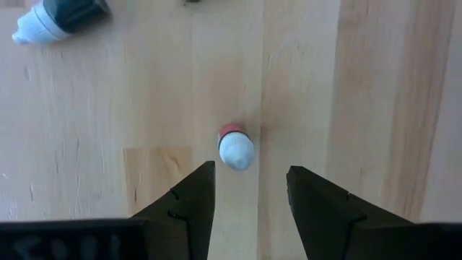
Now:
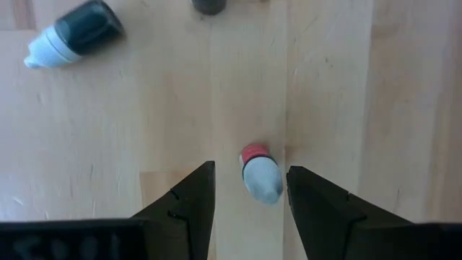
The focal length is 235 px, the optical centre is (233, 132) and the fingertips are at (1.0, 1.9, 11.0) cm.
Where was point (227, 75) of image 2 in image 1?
[208, 59]
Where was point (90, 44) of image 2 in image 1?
[78, 23]
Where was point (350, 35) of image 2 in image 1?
[320, 26]
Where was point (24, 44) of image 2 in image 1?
[13, 20]
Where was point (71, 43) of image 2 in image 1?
[59, 21]
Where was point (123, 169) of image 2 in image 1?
[108, 146]
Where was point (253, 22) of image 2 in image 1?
[233, 10]
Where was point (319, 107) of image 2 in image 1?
[292, 91]
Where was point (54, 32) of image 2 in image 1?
[43, 8]
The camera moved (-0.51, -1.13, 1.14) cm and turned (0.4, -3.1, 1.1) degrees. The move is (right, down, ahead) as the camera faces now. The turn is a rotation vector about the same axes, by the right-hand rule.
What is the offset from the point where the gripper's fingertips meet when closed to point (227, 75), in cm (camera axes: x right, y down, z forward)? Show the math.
Match in image 1: (208, 59)
Lens distortion: small
Corrected for the turn = (208, 59) rotated by (-0.4, 3.1, -1.1) degrees = (219, 61)
Disparity in y = 61 - 75 = -14 px
Pixels from centre = 61 - 132 = -71 px
Depth = (focal length * move down - pixels from centre * move ahead) / disparity = (235 * (-1.13) - (-71) * 1.14) / (-14) = (-265.55 - (-80.94)) / (-14) = -184.61 / (-14) = 13.2 cm
Right of the camera = (x - centre x) * depth / focal length = (227 - 233) * 13.2 / 235 = -0.3 cm
Down from the camera = (y - centre y) * depth / focal length = (75 - 132) * 13.2 / 235 = -3.2 cm
Offset = (right, down, depth) - fingertips = (-0.3, -3.2, 13.2) - (1.0, 1.9, 11.0) = (-1.3, -5.1, 2.2) cm
Is that point where the fingertips would close? no
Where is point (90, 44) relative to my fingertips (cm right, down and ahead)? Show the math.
Match in image 1: (78, 23)
Lens distortion: small
Corrected for the turn = (78, 23) rotated by (-0.4, 3.1, -1.1) degrees = (94, 31)
Disparity in y = 31 - 44 = -13 px
Pixels from centre = 31 - 132 = -101 px
Depth = (focal length * move down - pixels from centre * move ahead) / disparity = (235 * (-1.13) - (-101) * 1.14) / (-13) = (-265.55 - (-115.14)) / (-13) = -150.41 / (-13) = 11.6 cm
Right of the camera = (x - centre x) * depth / focal length = (90 - 233) * 11.6 / 235 = -7.1 cm
Down from the camera = (y - centre y) * depth / focal length = (44 - 132) * 11.6 / 235 = -4.3 cm
Offset = (right, down, depth) - fingertips = (-7.1, -4.3, 11.6) - (1.0, 1.9, 11.0) = (-8.1, -6.2, 0.6) cm
Is that point where the fingertips would close? no
